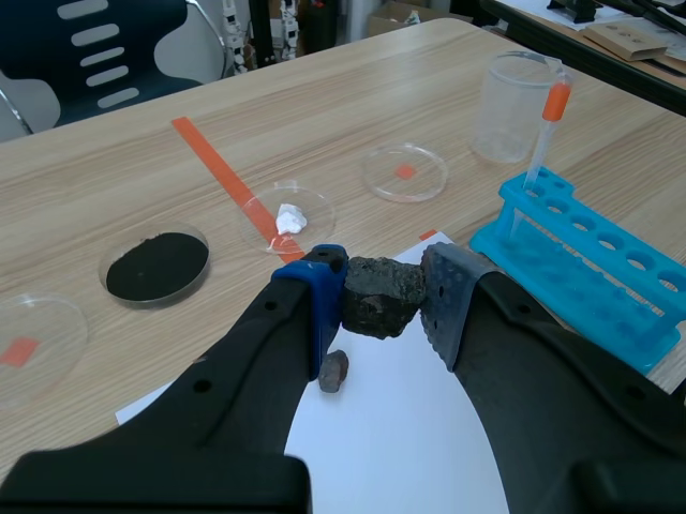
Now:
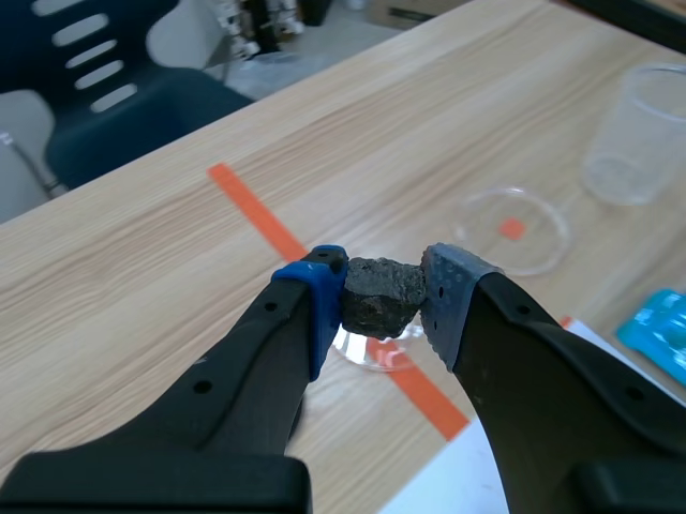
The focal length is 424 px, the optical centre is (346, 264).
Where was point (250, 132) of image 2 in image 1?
[212, 98]
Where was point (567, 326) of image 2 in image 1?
[432, 235]
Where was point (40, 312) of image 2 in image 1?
[14, 201]
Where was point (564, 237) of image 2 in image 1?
[446, 179]
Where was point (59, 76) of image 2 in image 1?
[73, 72]
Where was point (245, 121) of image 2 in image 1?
[211, 91]
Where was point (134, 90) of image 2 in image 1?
[136, 93]
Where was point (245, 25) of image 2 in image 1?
[249, 56]
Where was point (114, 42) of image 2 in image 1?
[122, 49]
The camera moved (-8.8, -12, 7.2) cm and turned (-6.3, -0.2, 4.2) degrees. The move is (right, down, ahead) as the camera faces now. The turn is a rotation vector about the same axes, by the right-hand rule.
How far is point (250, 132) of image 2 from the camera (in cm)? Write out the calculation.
In image 1: (212, 98)
Lens distortion: small
With the camera's turn undone = (212, 98) rotated by (6.3, 0.2, -4.2) degrees = (193, 53)
Disparity in y = 53 − 132 = -79 px
Pixels from centre = 53 − 264 = -211 px
Depth = (focal length × move down − pixels from centre × move ahead) ÷ disparity = (424 × (-12) − (-211) × 7.2) ÷ (-79) = (-5088 − (-1519.2)) ÷ (-79) = -3568.8 ÷ (-79) = 45.2 cm
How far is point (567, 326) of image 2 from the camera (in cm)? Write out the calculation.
In image 1: (432, 235)
Lens distortion: small
With the camera's turn undone = (432, 235) rotated by (6.3, 0.2, -4.2) degrees = (431, 181)
Disparity in y = 181 − 326 = -145 px
Pixels from centre = 181 − 264 = -83 px
Depth = (focal length × move down − pixels from centre × move ahead) ÷ disparity = (424 × (-12) − (-83) × 7.2) ÷ (-145) = (-5088 − (-597.6)) ÷ (-145) = -4490.4 ÷ (-145) = 31.0 cm
